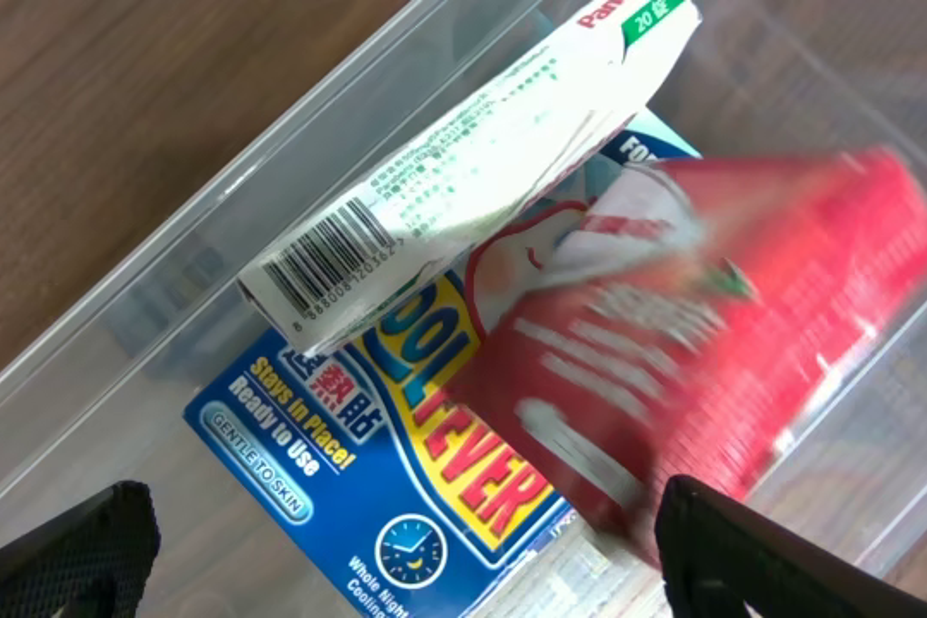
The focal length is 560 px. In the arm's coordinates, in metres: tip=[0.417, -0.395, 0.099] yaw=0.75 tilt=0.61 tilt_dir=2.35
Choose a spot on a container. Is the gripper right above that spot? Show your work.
Container: at (797, 78)
Going straight down, the gripper lands at: (391, 460)
Gap right in the picture ≈ 0.155 m
Gap up in the picture ≈ 0.141 m
Picture right, in the arm's axes = (cos(yaw), sin(yaw)) = (cos(0.75), sin(0.75)) = (0.732, 0.682)
Picture up, in the arm's axes = (-sin(yaw), cos(yaw)) = (-0.682, 0.732)
Move = gap right * picture right + gap up * picture up = 0.155 * (0.732, 0.682) + 0.141 * (-0.682, 0.732) = (0.017, 0.209) m
New position = tip + move = (0.417, -0.395) + (0.017, 0.209) = (0.434, -0.186) m
Distance to move = sqrt(0.017^2 + 0.209^2) = 0.210 m
Lined up (within 0.02 m)? 0.210 >= 0.02, so no
